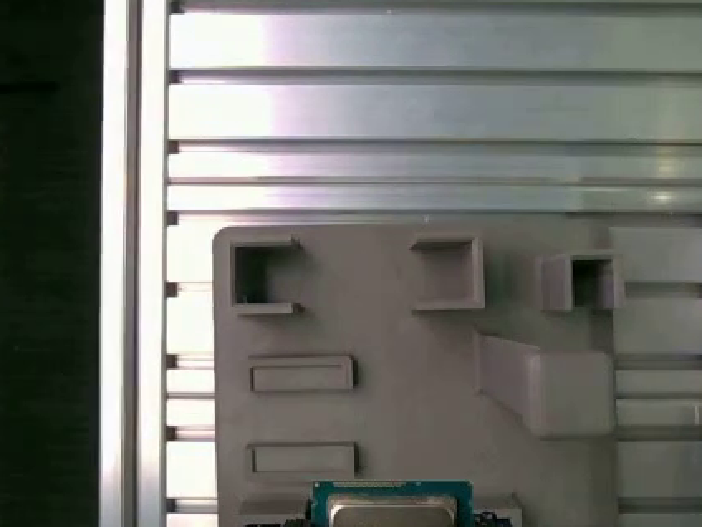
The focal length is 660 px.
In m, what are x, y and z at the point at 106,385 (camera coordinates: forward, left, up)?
(0.360, 0.135, -0.067)

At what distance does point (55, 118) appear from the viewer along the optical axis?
4.032ft

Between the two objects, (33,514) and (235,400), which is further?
(33,514)

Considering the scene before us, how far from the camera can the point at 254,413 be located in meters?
0.353

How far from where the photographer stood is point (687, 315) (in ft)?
1.187

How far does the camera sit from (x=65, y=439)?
3.908 feet

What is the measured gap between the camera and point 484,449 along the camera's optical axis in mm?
351

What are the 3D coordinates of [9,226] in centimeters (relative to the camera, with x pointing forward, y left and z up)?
(121.9, 63.6, 6.9)

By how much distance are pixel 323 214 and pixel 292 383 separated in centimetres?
9.5

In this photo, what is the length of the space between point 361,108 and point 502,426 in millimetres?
192

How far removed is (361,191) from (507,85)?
0.333 feet

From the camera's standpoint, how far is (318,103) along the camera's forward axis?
1.215 ft

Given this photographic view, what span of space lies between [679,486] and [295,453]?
0.215 meters

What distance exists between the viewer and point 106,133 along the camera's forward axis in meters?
0.368

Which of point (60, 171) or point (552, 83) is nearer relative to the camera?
point (552, 83)

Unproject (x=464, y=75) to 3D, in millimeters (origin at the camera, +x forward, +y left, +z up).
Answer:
(371, -64, 105)

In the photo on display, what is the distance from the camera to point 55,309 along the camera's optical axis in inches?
47.59

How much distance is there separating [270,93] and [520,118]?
14.1 centimetres

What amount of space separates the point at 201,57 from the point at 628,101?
242mm

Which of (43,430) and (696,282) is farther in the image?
(43,430)

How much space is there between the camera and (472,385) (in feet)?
1.157
